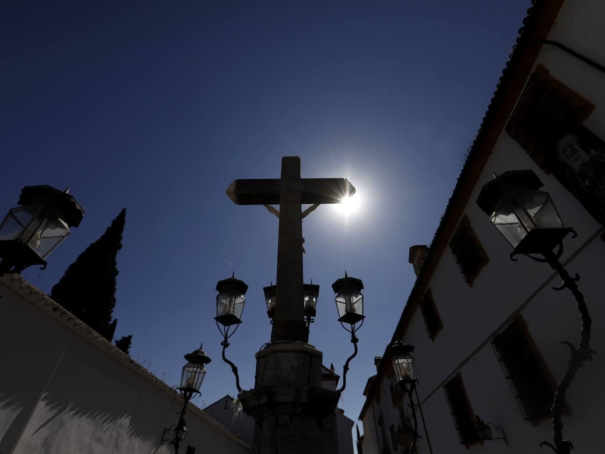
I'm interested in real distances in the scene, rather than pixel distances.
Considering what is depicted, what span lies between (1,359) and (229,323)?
454 centimetres

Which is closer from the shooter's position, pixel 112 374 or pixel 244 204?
pixel 244 204

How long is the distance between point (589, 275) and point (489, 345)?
11.1 feet

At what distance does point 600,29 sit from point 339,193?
4210mm

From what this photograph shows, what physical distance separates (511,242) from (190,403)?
12.4m

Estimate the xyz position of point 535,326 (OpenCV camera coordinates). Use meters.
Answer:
(4.04, 1.71, 5.77)

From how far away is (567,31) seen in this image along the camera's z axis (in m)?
5.06

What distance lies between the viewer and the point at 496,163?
6821 millimetres

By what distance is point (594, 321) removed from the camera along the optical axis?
4.54m

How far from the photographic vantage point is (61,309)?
21.2ft

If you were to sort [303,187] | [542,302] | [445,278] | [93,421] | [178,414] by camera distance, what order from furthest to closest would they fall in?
[178,414] → [445,278] → [93,421] → [542,302] → [303,187]

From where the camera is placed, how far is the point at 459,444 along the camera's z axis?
8872 millimetres

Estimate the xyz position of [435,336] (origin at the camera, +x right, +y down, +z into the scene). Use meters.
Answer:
(4.13, 3.37, 10.26)

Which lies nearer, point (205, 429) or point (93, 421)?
point (93, 421)

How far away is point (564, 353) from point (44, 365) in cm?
896

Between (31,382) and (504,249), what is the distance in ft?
30.3

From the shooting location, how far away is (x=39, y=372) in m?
6.00

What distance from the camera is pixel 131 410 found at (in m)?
8.78

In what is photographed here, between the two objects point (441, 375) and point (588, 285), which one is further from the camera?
point (441, 375)

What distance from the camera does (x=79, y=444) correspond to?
6850 mm

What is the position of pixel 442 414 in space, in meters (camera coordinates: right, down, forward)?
(4.20, 5.63, 9.95)

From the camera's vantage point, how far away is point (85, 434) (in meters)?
7.06

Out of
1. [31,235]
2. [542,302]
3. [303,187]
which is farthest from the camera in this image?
[542,302]
